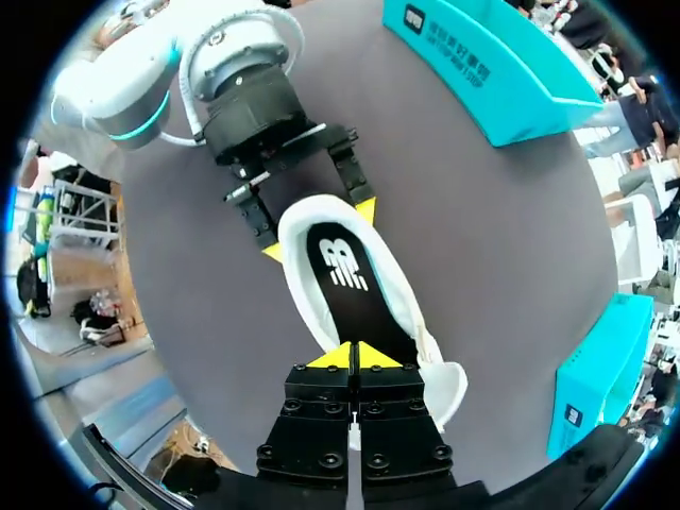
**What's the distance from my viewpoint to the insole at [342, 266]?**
8.4 inches or so.

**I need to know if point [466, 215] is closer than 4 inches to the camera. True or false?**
false

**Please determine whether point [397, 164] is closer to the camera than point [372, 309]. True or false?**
false

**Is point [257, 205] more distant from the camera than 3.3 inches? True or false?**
true

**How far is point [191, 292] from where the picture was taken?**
Roughly 9.9 inches.

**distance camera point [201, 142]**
Around 10.0 inches.

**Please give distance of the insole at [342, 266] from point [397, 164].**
Roughly 5.8 inches.

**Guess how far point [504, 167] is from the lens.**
Close to 10.1 inches.

